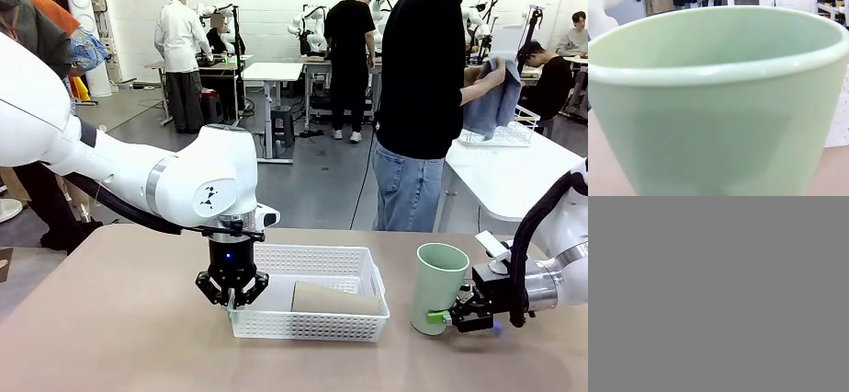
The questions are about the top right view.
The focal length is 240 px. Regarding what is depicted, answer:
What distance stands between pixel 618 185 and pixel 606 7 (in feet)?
2.204

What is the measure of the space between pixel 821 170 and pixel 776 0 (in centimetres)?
390.0

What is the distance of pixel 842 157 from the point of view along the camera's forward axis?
226 millimetres

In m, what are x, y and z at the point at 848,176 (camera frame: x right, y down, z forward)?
(0.130, 0.075, 0.202)

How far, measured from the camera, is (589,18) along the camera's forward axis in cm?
63.2

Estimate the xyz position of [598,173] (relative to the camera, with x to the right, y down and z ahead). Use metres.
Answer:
(-0.139, 0.083, 0.239)

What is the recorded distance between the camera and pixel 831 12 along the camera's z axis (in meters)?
2.455

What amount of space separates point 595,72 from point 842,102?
8.17 inches

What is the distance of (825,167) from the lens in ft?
0.715

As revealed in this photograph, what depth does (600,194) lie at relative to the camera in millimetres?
212

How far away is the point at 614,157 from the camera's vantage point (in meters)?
0.263

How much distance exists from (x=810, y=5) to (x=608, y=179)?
162.35 inches

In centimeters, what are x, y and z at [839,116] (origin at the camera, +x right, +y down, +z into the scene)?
(11.8, 1.5, 21.1)

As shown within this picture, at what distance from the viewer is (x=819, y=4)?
110.36 inches

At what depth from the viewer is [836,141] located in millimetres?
237

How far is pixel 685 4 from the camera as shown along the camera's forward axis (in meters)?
3.656
